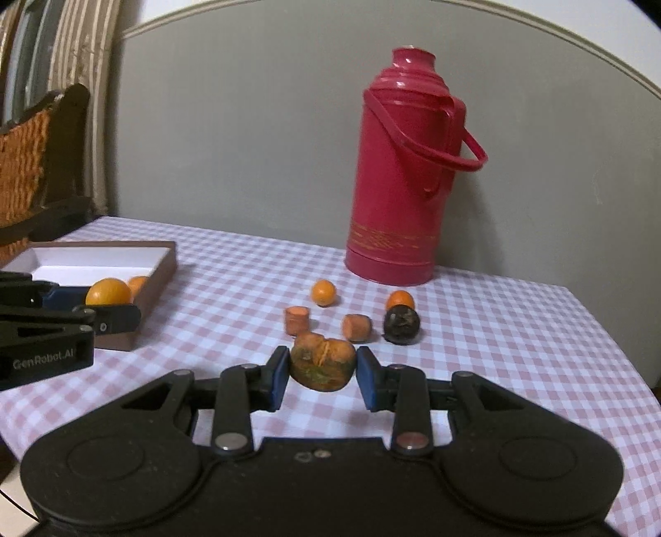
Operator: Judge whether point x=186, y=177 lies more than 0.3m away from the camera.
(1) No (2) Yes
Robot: 2
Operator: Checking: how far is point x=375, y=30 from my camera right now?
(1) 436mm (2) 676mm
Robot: 1
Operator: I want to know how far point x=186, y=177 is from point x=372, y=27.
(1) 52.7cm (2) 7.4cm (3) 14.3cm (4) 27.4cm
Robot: 1
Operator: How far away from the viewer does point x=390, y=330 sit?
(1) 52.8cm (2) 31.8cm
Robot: 2
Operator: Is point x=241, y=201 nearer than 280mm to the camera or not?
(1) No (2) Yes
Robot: 1
